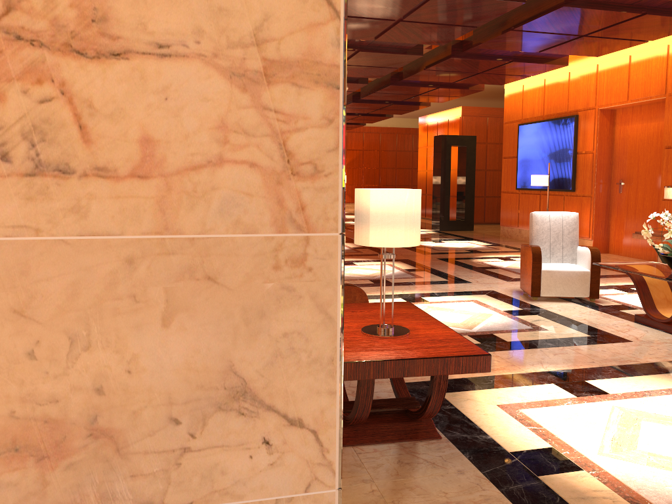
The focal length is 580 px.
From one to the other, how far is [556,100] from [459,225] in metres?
4.56

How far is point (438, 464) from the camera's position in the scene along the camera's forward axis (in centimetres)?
270

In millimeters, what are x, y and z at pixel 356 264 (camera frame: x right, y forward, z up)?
(311, 9032, -560)

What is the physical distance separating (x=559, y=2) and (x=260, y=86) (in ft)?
21.1

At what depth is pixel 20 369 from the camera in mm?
1160

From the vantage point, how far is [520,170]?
12865 mm

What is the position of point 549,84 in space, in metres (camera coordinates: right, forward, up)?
(4.36, 11.87, 2.93)

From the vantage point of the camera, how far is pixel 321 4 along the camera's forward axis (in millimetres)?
1247

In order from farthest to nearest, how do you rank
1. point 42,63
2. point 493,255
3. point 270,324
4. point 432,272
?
point 493,255, point 432,272, point 270,324, point 42,63

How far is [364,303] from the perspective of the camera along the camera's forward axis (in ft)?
12.1

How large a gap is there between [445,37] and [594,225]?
16.2ft

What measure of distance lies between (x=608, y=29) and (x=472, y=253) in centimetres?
444

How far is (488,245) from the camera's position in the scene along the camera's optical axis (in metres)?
12.0

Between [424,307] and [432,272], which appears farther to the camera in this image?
[432,272]

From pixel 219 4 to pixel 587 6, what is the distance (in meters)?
6.57

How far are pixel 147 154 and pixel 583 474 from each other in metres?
2.43

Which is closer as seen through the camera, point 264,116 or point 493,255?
point 264,116

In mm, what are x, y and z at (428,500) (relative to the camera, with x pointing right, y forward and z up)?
(380, 2398, -1120)

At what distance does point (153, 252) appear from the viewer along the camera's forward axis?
1.20 m

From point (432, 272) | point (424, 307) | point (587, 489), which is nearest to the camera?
point (587, 489)

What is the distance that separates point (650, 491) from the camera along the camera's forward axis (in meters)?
2.49

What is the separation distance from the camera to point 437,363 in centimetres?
258
